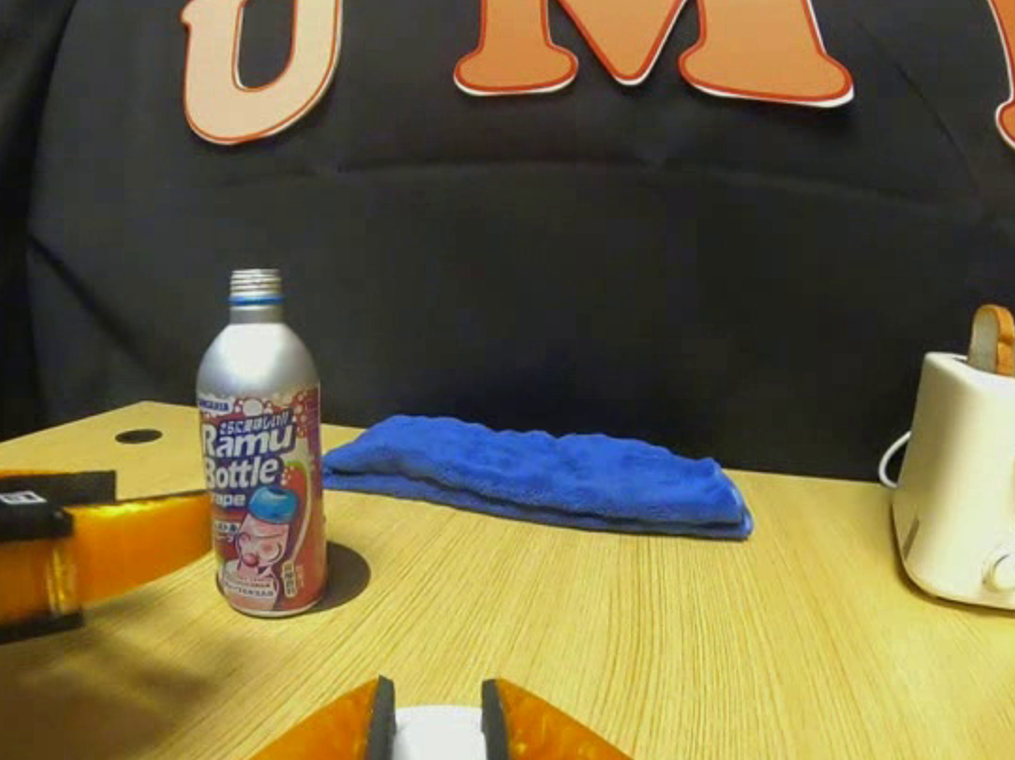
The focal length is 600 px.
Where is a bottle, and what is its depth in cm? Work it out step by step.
Location: (262, 448)
Endpoints: (202, 444), (319, 439)
Apparent span = sqrt((319 - 202)^2 + (444 - 439)^2) = 117 px
True span ≈ 5.8 cm
Depth = focal length * true span / apparent span = 600 * 5.8 / 117 = 29.7 cm
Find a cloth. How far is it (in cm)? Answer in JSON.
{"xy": [588, 482], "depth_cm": 45.1}
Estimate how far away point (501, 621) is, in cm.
31.2
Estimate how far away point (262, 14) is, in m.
0.546
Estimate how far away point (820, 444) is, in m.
0.478
